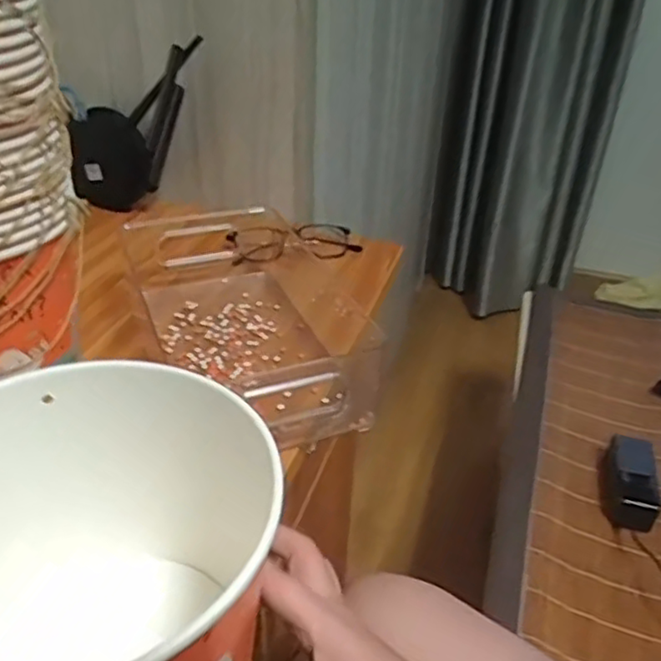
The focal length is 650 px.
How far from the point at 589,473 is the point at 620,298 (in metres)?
1.033

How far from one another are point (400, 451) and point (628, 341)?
0.554 metres

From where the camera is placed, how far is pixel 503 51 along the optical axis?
1.700 m

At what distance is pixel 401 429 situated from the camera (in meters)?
1.483

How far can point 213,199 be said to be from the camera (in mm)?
782

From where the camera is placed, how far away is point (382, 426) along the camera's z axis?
4.817 ft

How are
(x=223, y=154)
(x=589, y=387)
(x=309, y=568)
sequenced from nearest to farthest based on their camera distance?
(x=309, y=568), (x=223, y=154), (x=589, y=387)

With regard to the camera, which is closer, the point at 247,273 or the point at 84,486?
the point at 84,486

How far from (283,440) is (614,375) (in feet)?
2.666

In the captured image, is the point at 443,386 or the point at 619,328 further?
the point at 443,386

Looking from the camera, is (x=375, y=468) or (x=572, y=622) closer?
(x=572, y=622)

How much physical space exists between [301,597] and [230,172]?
1.767 feet

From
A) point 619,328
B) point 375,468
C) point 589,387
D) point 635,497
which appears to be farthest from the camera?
point 375,468

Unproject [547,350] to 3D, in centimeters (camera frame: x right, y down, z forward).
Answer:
(36.6, 3.3, 110.0)

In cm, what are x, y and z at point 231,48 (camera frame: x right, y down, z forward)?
(-10.6, -30.1, 69.7)

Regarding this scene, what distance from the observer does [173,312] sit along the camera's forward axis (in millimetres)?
599

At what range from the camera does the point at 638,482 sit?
85.5cm

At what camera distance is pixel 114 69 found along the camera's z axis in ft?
2.450

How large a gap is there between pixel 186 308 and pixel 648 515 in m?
0.635

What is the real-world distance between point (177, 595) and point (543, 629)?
51.3 centimetres

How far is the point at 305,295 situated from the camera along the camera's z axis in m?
0.702

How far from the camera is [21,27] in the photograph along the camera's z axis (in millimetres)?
380

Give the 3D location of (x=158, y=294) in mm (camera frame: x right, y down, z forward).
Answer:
(-165, -35, 628)
